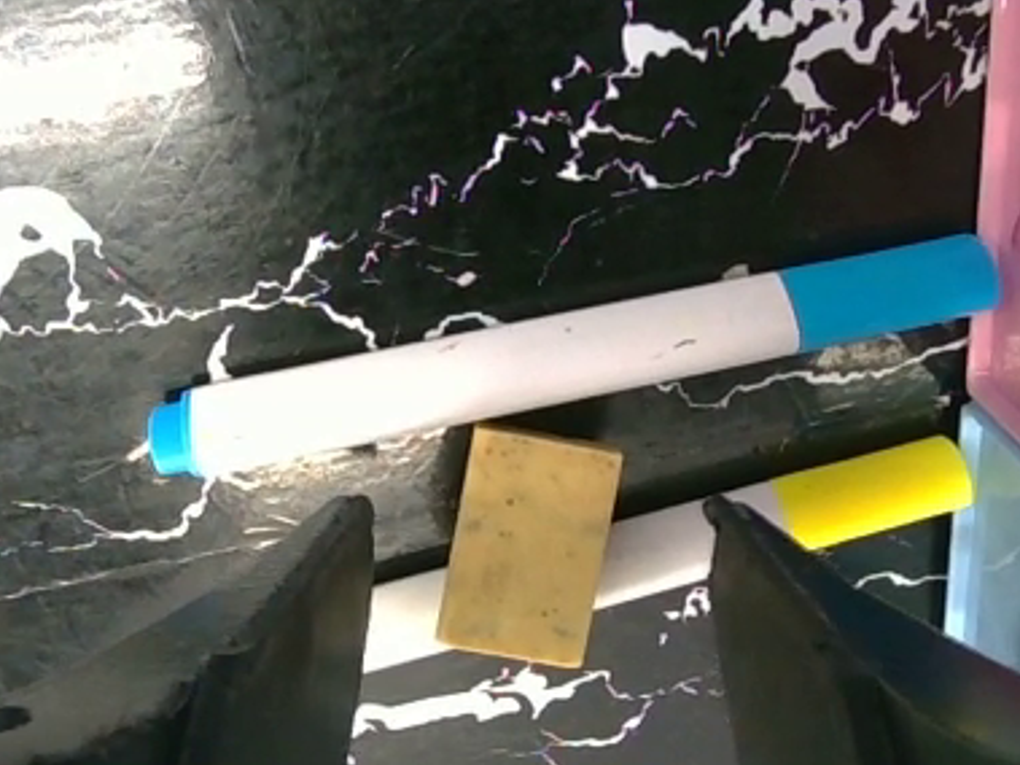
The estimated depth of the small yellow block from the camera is fifteen centimetres.
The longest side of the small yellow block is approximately three centimetres.
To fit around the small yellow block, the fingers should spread two centimetres.
